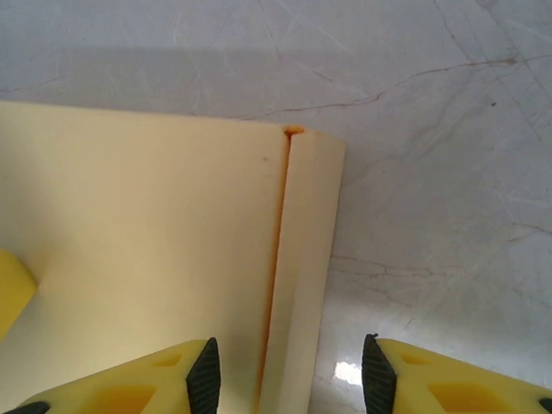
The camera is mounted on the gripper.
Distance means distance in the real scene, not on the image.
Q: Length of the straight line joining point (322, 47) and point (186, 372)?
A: 4 inches
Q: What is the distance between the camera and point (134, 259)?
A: 4 inches
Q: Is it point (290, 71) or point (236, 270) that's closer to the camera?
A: Point (236, 270)
